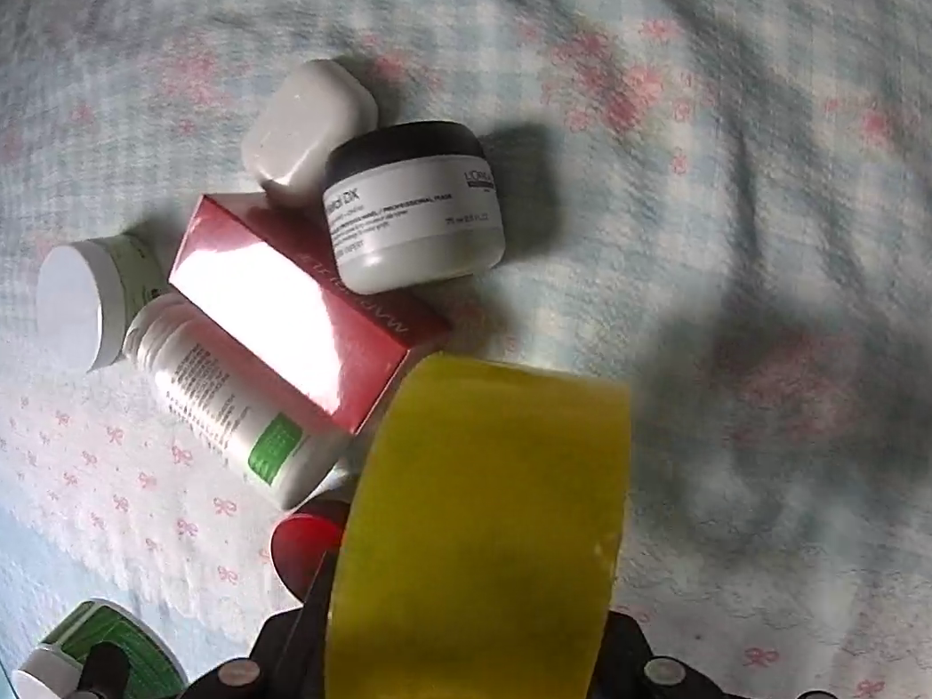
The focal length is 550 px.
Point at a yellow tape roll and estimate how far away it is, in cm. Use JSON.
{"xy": [471, 594], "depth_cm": 7.9}
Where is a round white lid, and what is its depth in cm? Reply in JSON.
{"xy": [81, 317], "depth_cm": 22.1}
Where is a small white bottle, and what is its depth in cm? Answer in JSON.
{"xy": [210, 381], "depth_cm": 20.4}
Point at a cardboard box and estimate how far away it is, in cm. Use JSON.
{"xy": [254, 265], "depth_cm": 18.4}
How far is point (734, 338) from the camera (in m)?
0.157
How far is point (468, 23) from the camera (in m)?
0.156
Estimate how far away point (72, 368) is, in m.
0.236
